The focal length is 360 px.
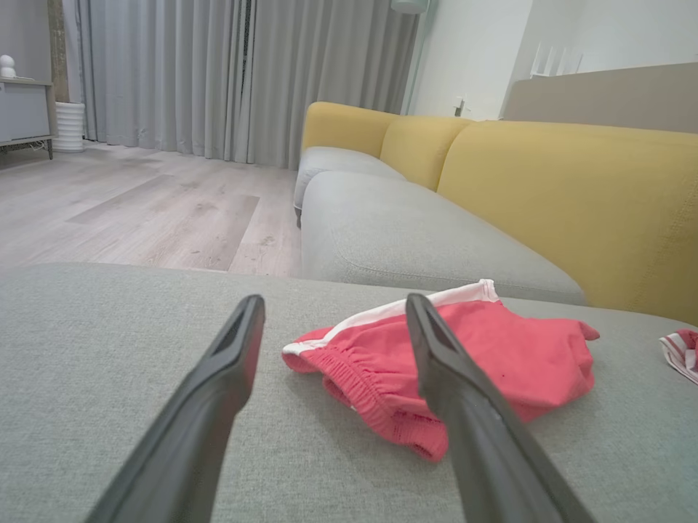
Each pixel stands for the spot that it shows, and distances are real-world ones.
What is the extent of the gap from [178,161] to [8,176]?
130.2 centimetres

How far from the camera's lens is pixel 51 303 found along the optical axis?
313 mm

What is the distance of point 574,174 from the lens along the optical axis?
0.905 meters

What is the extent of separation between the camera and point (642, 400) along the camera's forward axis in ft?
1.048

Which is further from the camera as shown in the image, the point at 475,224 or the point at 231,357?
the point at 475,224

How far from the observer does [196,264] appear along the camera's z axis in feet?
4.106

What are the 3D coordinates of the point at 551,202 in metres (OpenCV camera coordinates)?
(0.534, -0.156, 0.963)

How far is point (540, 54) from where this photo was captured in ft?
5.716

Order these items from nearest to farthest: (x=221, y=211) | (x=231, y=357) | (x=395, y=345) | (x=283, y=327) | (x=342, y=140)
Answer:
(x=231, y=357), (x=395, y=345), (x=283, y=327), (x=221, y=211), (x=342, y=140)

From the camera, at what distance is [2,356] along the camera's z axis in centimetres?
23.8

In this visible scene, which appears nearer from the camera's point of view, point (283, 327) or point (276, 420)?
point (276, 420)

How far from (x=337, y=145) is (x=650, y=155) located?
2.262 m

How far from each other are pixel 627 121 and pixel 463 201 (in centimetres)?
55.6

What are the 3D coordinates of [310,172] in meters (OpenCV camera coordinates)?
(-0.187, -0.432, 1.743)

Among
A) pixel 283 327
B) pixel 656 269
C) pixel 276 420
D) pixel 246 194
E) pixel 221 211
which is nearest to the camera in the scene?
pixel 276 420

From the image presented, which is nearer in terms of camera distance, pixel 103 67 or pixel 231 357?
pixel 231 357

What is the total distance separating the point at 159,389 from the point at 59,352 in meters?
0.093

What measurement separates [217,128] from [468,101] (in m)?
2.308

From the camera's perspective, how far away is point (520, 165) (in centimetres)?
112.6

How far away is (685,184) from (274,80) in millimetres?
3325

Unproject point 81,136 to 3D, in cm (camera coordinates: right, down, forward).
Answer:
(-207.8, -97.6, 265.7)

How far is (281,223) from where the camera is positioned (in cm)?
186.7

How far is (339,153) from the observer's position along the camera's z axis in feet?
7.632
